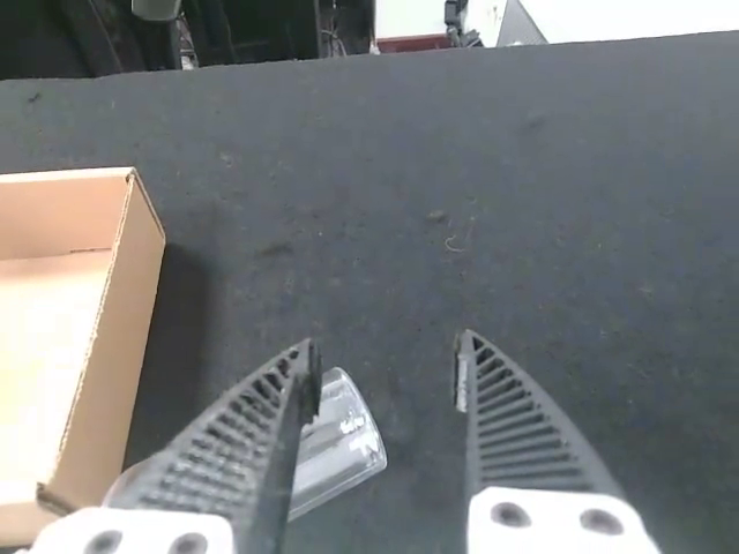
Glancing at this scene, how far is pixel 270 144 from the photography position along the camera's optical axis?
360 millimetres

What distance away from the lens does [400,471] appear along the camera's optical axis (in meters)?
0.230

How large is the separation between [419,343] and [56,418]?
17.9 cm

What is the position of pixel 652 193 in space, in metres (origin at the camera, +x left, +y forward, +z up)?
(-0.178, 0.323, 0.048)

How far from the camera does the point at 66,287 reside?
29.9cm

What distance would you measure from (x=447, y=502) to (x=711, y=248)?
0.209m

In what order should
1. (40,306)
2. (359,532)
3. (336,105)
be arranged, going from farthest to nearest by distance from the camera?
1. (336,105)
2. (40,306)
3. (359,532)

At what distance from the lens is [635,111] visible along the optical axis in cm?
37.0

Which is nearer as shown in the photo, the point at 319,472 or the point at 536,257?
the point at 319,472

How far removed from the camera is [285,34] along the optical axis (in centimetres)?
116.5

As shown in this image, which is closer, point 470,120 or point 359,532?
point 359,532

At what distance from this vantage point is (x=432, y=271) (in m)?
0.292

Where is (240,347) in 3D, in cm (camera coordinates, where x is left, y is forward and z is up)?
(6.3, 26.9, -3.9)

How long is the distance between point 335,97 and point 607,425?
0.928 ft

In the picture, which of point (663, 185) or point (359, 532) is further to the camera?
point (663, 185)

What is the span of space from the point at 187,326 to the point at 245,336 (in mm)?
33

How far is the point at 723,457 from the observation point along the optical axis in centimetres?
22.8

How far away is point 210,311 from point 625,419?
21.2 centimetres

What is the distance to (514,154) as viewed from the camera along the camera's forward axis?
0.346m

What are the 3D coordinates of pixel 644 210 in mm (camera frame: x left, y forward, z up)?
(-168, 314, 37)

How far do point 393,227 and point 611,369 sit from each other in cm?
13.8

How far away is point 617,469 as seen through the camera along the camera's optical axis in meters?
0.230

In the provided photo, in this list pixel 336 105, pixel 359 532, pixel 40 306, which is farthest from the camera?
pixel 336 105
